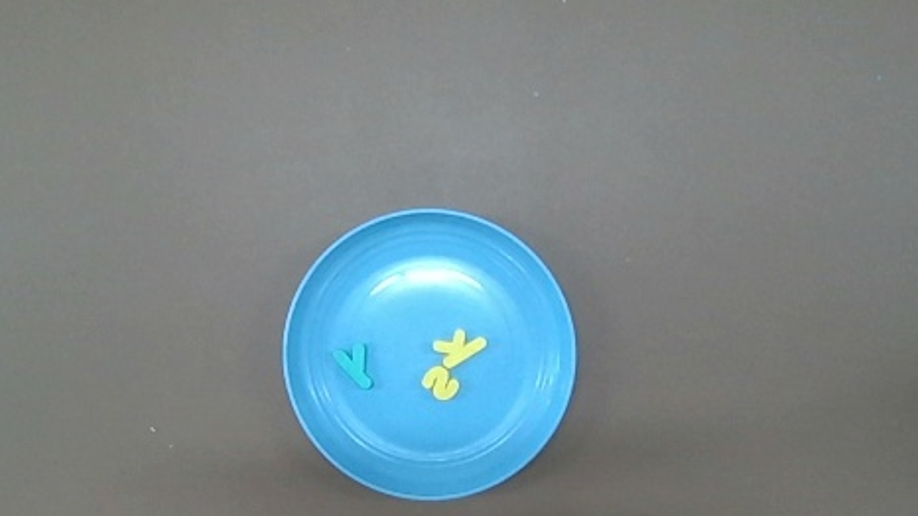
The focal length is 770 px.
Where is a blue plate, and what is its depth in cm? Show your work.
Position in the image: (430, 335)
Opposite edges: (284, 355), (574, 355)
Size in the image = 574 − 284 = 290 px
True size ≈ 19.6 cm
Distance from the camera = focal length × true size / size in the image = 770 × 19.6 / 290 = 52.0 cm
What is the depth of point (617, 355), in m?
0.534
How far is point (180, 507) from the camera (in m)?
0.558
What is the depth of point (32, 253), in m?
0.546
